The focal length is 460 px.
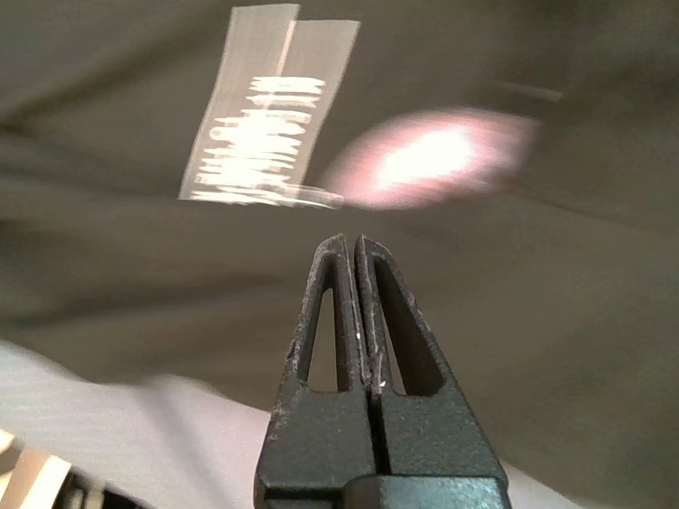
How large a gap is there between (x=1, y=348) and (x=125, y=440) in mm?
79

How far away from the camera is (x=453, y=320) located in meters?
0.188

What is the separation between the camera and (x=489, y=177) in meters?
0.184

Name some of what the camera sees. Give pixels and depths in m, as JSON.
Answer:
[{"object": "lettering", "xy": [260, 128], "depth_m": 0.193}]

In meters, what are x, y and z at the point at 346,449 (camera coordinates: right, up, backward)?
(0.001, -0.031, -0.072)

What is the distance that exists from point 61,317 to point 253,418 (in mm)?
99

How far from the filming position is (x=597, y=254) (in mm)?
181

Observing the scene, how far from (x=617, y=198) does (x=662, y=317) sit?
0.049 metres

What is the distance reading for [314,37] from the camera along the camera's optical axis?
18.8 cm

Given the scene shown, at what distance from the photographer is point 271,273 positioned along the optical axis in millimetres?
189

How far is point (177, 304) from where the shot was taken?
0.191 m

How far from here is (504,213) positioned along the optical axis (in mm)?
183

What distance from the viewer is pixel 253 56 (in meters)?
0.190

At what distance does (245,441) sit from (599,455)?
15.2 centimetres

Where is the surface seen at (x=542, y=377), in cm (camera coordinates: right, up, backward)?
(8.0, -4.9, -18.5)
